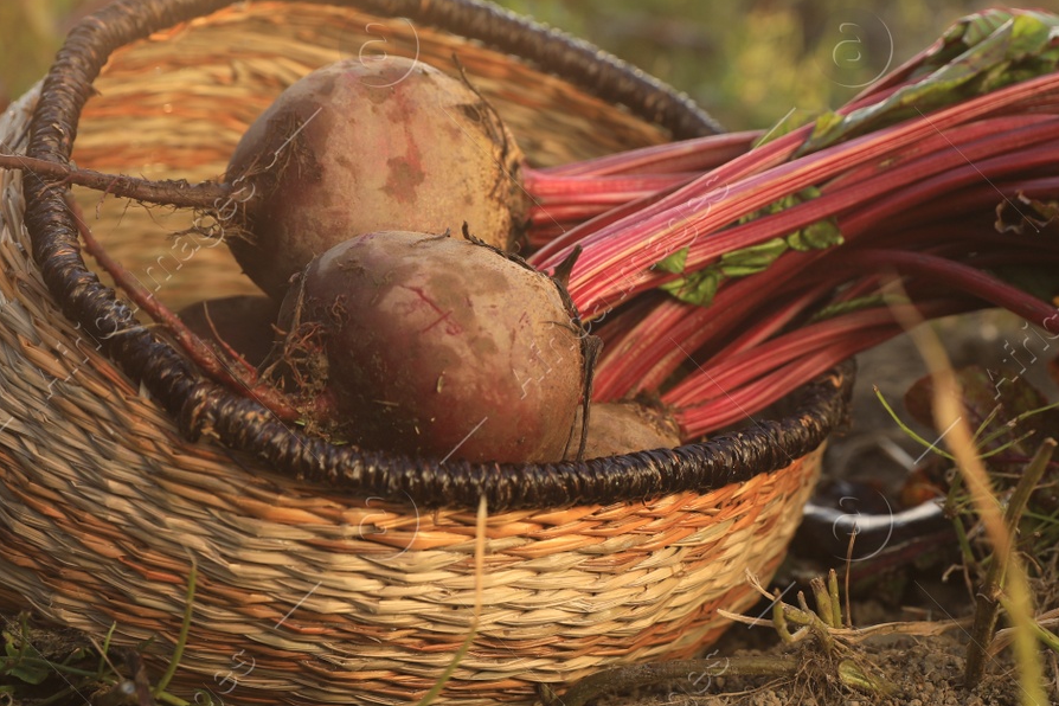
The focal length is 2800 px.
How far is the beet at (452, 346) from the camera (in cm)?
74.9
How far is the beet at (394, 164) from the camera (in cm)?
80.0
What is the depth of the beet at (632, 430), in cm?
79.6
